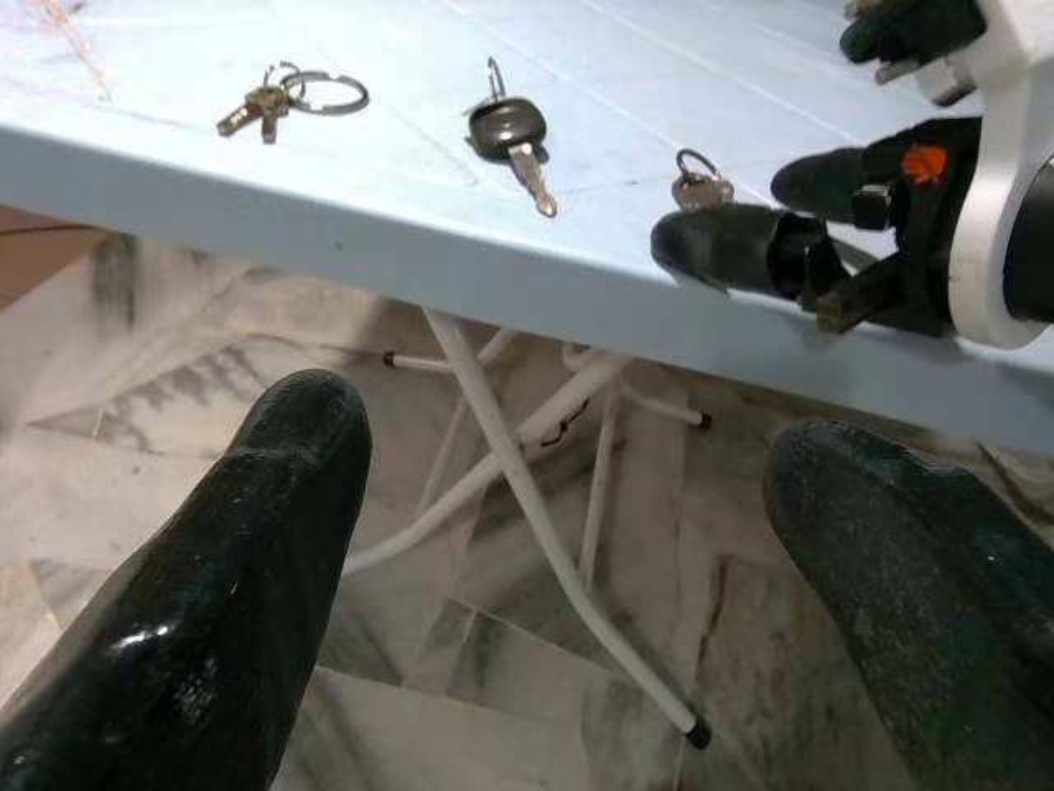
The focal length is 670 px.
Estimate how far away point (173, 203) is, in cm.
27.3
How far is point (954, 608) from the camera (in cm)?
6.5
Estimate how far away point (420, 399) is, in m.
1.11
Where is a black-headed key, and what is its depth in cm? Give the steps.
Position in the image: (506, 127)
Endpoints: (497, 159), (543, 118)
Span in the image = sqrt((543 - 497)**2 + (159 - 118)**2) = 62 px
Physical span ~ 2.8 cm
Distance = focal length * physical span / span in the image = 670 * 2.8 / 62 = 30.3 cm
